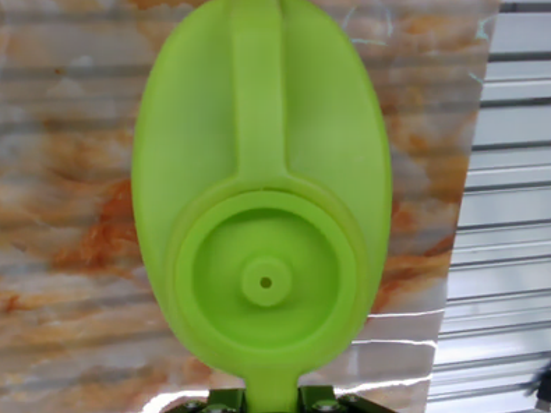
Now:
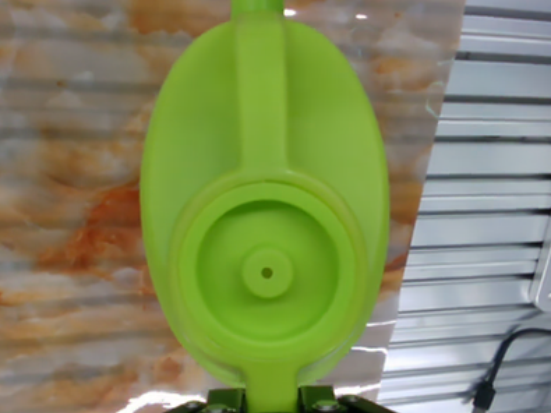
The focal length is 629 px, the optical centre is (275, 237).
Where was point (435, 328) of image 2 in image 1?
[491, 315]
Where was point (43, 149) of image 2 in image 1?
[47, 143]
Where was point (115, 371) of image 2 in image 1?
[142, 373]
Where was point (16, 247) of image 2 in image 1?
[28, 248]
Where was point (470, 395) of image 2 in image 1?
[534, 386]
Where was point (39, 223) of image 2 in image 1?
[50, 222]
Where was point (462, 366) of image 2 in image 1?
[525, 355]
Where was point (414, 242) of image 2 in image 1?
[462, 222]
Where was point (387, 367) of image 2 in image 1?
[438, 360]
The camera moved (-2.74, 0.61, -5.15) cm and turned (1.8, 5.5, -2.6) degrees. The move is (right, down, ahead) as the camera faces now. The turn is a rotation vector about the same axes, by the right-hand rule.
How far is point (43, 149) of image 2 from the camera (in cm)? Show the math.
In image 1: (47, 143)
Lens distortion: small
Corrected for the turn = (47, 143) rotated by (-1.8, -5.5, 2.6) degrees = (-18, 148)
Shift in x = -18 - 43 = -61 px
Pixels from centre = -18 - 275 = -293 px
Depth = (focal length * move right - pixels from centre * move ahead) / shift = (629 * (-2.74) - (-293) * (-5.15)) / (-61) = (-1723.46 - 1508.95) / (-61) = -3232.41 / (-61) = 53.0 cm
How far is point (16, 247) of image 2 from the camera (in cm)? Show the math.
In image 1: (28, 248)
Lens distortion: small
Corrected for the turn = (28, 248) rotated by (-1.8, -5.5, 2.6) degrees = (-46, 256)
Shift in x = -46 - 16 = -62 px
Pixels from centre = -46 - 275 = -321 px
Depth = (focal length * move right - pixels from centre * move ahead) / shift = (629 * (-2.74) - (-321) * (-5.15)) / (-62) = (-1723.46 - 1653.15) / (-62) = -3376.61 / (-62) = 54.5 cm
